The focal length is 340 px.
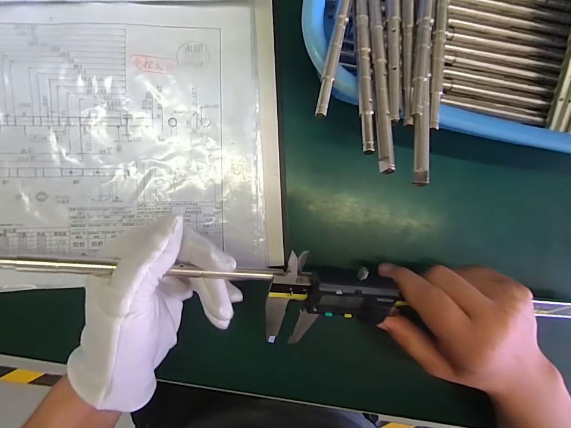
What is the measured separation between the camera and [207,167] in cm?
26.0

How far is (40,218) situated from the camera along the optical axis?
0.25 metres

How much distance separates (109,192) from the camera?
0.839 feet

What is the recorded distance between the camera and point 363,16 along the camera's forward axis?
215 mm

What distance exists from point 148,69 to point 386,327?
10.22 inches

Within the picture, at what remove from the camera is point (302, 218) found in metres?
0.28

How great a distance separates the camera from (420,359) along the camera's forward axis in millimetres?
237

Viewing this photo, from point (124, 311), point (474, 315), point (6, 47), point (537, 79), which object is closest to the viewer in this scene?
point (124, 311)

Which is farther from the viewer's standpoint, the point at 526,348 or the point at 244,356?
the point at 244,356

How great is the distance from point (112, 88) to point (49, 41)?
0.182 ft

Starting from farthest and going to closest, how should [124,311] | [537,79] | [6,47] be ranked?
[537,79] > [6,47] > [124,311]

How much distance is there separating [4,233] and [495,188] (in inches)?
15.72

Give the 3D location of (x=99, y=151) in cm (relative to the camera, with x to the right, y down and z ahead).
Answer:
(-14.3, -4.8, 25.4)

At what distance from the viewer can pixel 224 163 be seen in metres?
0.26

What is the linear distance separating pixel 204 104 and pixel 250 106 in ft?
0.12

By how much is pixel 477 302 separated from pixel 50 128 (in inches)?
12.68

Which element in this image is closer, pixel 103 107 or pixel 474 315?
pixel 474 315

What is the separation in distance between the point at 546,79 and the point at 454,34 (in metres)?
0.08

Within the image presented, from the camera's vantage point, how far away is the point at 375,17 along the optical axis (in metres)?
0.22

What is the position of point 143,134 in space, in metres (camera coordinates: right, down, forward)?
(-0.110, -0.061, 0.256)

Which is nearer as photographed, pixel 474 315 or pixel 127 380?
pixel 127 380

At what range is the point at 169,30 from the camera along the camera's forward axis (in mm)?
254

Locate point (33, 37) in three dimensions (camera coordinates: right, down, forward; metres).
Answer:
(-0.187, -0.131, 0.245)
